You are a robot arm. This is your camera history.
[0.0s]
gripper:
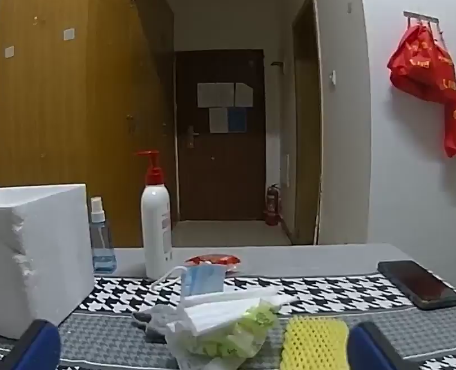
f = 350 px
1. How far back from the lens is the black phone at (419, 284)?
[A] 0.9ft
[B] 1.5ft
B
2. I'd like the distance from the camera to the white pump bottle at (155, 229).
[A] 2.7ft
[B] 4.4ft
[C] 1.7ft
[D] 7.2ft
C
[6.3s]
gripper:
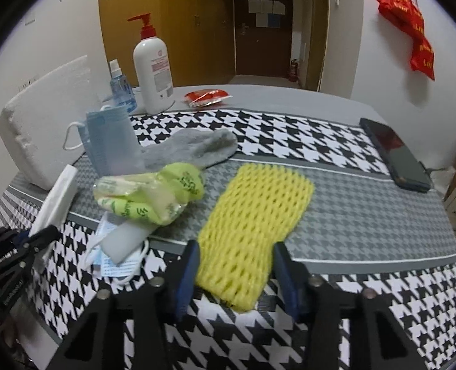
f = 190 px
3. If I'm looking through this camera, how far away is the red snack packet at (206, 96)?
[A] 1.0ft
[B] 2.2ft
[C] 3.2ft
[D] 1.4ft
A
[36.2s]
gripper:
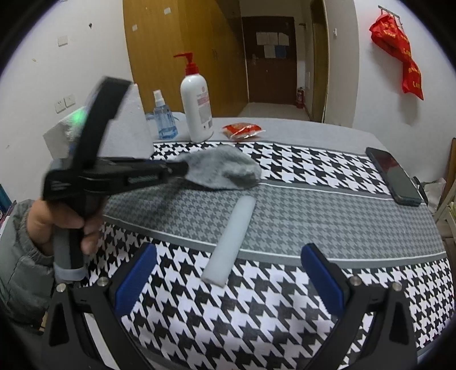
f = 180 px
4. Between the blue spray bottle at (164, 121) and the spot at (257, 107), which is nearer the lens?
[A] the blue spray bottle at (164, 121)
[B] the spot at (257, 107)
A
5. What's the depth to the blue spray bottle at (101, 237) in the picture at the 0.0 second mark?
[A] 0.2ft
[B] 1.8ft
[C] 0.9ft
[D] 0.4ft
B
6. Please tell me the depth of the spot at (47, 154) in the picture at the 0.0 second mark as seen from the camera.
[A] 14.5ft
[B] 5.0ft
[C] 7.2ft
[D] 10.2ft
B
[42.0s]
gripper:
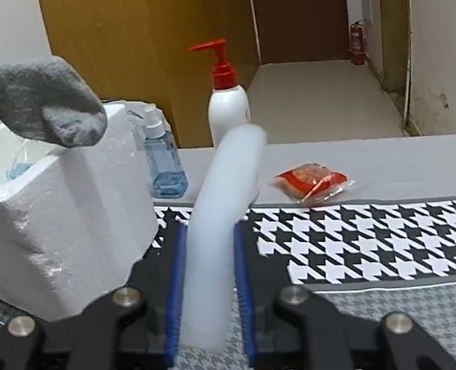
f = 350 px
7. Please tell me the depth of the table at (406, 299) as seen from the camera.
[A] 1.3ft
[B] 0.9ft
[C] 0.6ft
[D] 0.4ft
B
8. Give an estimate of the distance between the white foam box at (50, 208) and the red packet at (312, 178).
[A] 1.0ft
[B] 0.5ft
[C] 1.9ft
A
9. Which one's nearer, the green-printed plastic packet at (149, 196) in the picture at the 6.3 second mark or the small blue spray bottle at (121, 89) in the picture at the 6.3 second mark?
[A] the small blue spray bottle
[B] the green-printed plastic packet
B
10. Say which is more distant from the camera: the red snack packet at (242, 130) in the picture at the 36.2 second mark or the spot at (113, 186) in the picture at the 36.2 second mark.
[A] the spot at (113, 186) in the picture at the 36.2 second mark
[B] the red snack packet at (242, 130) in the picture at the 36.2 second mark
B
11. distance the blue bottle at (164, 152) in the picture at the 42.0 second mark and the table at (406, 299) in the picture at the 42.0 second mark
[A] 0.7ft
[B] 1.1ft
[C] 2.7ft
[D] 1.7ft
B
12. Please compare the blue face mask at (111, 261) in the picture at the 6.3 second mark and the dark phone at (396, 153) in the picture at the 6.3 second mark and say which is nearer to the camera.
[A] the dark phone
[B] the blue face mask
B
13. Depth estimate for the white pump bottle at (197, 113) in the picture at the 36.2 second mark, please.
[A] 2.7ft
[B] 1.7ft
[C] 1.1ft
C
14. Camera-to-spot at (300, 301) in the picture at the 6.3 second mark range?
0.2ft
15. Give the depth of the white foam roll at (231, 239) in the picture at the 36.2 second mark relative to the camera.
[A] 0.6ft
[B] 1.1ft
A
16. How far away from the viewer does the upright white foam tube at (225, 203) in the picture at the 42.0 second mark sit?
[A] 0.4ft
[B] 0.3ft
A
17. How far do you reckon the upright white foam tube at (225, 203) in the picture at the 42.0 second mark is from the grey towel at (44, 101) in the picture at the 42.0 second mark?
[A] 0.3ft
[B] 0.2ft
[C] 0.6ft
C
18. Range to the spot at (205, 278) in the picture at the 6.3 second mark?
0.4ft
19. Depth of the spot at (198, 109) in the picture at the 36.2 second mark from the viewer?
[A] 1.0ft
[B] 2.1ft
A
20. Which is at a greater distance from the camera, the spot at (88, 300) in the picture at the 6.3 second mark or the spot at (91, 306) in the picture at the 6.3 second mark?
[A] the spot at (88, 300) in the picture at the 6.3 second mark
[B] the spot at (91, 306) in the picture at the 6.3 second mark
A
